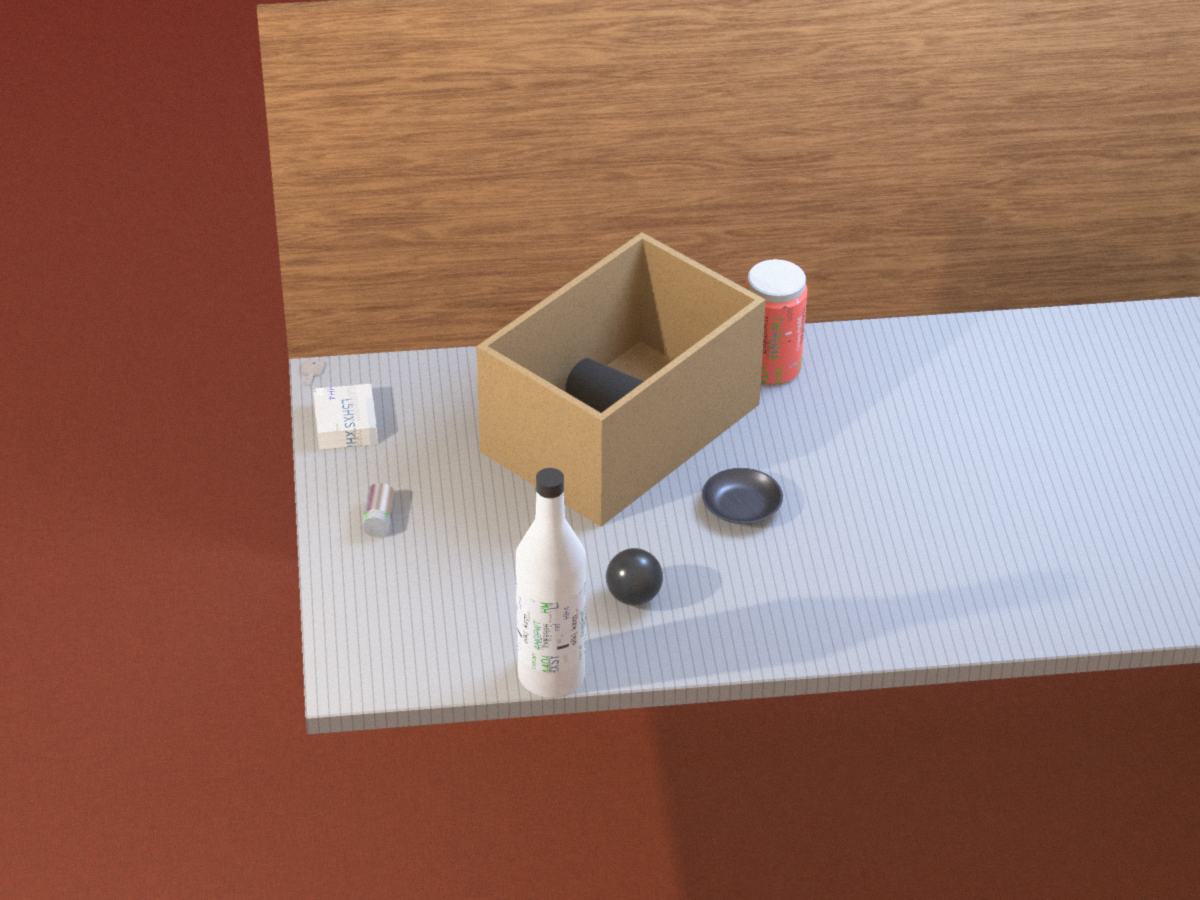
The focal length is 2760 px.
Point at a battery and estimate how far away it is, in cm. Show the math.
Location: (378, 510)
Edges: (374, 536), (382, 483)
Size in the image = √((382 - 374)² + (536 - 483)²) = 54 px
Actual size ≈ 6.7 cm
Depth = focal length · actual size / size in the image = 2760 · 6.7 / 54 = 342.4 cm
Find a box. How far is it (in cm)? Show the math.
Location: (345, 416)
Edges: (316, 419), (374, 413)
Size in the image = √((374 - 316)² + (419 - 413)²) = 58 px
Actual size ≈ 7.1 cm
Depth = focal length · actual size / size in the image = 2760 · 7.1 / 58 = 337.9 cm
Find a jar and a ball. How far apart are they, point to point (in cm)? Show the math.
Jar: pixel (780, 317), depth ≈ 342.4 cm
Ball: pixel (634, 576), depth ≈ 316.5 cm
Difference across the image ≈ 36.0 cm
Depth difference = 342.4 - 316.5 = 25.9 cm
Straight-line distance = √(difference across the image² + depth difference²) = √(36.0² + 25.9²) = 44.3 cm
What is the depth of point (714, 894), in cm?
378.7
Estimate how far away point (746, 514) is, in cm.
332.1
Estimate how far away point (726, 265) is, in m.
3.960
